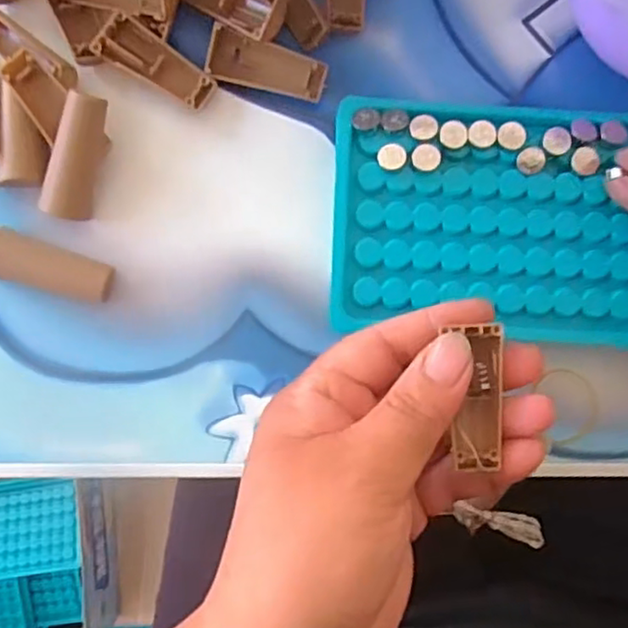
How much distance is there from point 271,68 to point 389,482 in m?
0.182

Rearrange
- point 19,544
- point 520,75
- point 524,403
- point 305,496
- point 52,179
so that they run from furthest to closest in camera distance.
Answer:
point 19,544, point 520,75, point 52,179, point 524,403, point 305,496

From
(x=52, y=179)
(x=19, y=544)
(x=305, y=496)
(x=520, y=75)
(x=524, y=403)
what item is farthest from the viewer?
(x=19, y=544)

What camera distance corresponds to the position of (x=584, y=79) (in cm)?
29.3

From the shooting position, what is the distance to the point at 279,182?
0.285 meters

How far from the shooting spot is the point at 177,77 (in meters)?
0.277

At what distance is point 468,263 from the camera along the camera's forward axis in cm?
26.6

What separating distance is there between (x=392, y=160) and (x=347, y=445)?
0.120m

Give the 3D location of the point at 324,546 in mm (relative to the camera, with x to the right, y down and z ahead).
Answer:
(3, 67, 191)

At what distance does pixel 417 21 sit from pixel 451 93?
0.037m

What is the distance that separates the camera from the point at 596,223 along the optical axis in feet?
0.883

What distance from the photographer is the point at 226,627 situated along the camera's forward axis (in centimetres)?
19.1

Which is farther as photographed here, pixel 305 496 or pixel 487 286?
pixel 487 286

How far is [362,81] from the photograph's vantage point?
287mm

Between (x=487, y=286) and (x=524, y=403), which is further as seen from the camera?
(x=487, y=286)

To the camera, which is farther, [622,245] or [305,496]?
[622,245]

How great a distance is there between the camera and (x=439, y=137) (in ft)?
0.872

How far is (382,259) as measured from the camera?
265 millimetres

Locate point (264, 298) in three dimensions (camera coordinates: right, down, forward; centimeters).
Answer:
(-2.1, -0.7, 27.7)

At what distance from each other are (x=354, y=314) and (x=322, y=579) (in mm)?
106

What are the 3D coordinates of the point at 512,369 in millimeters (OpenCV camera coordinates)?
(67, 19, 225)
